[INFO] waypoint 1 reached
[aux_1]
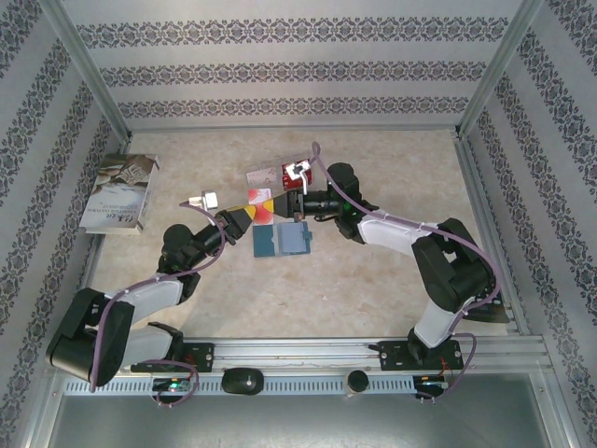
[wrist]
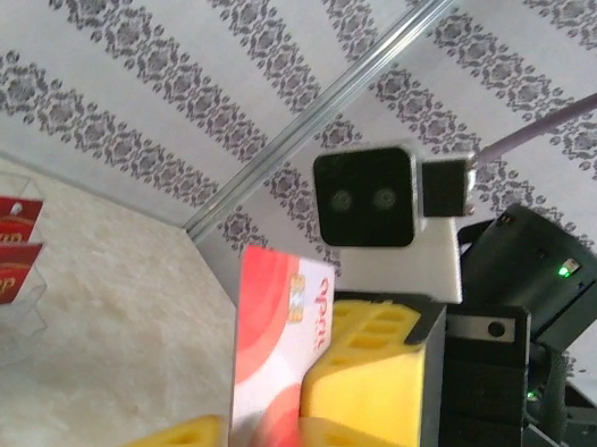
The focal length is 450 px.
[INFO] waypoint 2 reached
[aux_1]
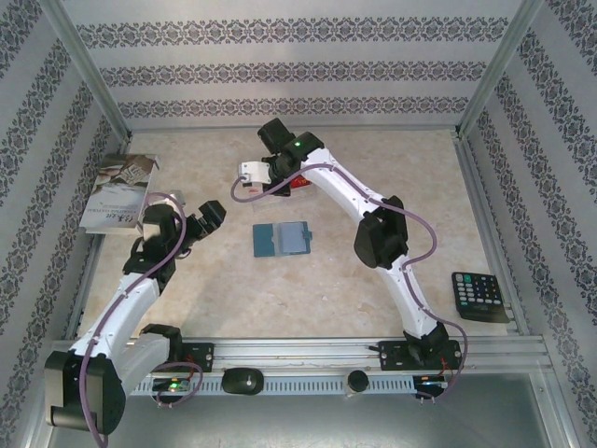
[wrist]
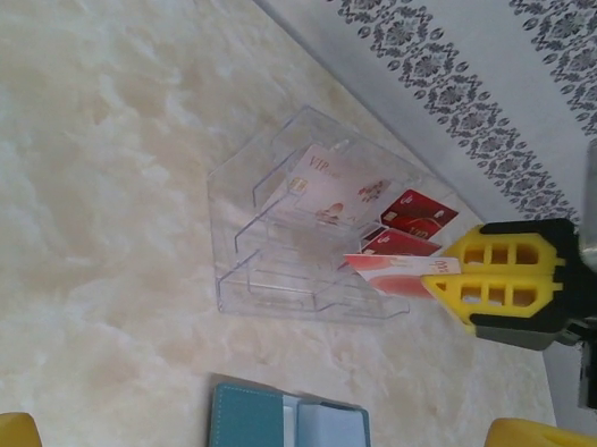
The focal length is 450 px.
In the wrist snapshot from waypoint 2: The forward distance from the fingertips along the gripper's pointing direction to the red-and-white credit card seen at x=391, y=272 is 147 mm.
